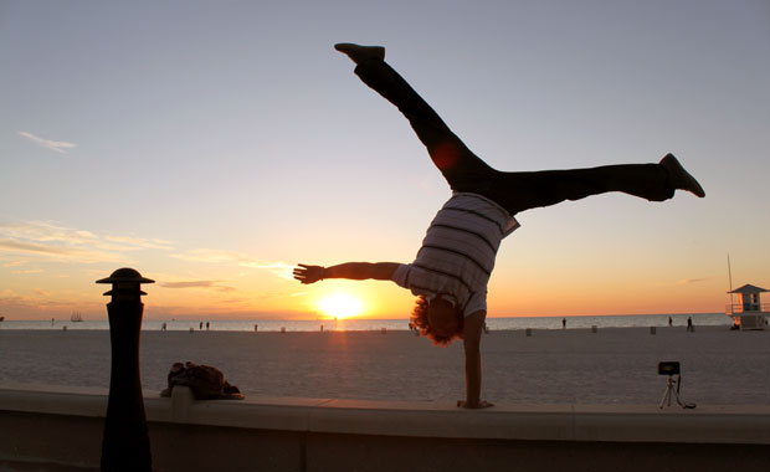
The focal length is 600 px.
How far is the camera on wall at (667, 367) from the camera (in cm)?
420.3
